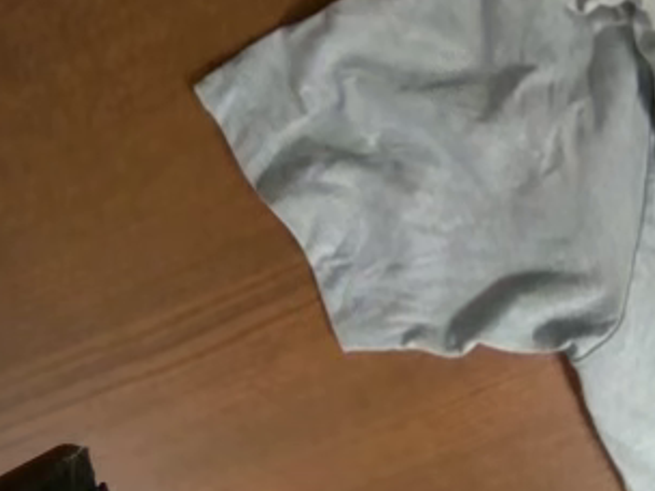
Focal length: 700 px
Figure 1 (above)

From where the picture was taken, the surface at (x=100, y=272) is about 335 mm away.
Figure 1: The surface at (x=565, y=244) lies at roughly 296 mm from the camera.
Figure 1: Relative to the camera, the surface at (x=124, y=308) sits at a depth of 339 mm.
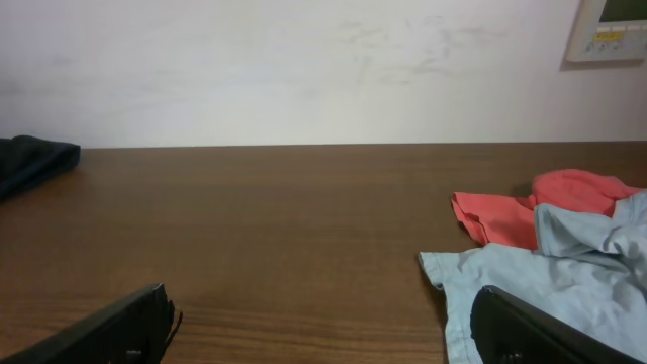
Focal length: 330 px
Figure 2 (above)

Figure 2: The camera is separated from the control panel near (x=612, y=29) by 477 mm.
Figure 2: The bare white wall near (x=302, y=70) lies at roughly 559 mm from the camera.
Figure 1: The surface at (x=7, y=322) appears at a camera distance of 348 mm.
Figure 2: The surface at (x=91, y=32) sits 559 mm from the camera.
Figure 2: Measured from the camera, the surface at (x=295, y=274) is 338 mm away.
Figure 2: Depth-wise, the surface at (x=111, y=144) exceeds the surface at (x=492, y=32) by 164 mm.
